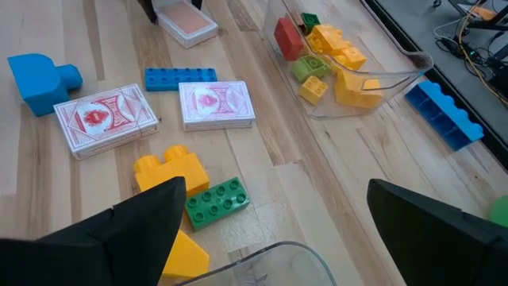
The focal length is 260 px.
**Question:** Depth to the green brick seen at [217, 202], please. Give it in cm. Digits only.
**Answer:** 27.0

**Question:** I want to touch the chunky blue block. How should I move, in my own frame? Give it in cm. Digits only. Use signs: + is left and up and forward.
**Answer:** 24.5, 2.3, 18.9

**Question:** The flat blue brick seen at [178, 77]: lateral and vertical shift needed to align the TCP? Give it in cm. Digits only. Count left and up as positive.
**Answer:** 11.5, 1.6

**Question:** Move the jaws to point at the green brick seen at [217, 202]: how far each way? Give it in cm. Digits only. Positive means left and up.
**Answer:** 4.9, -9.6

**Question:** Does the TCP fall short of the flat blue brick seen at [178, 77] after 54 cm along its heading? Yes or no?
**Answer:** No.

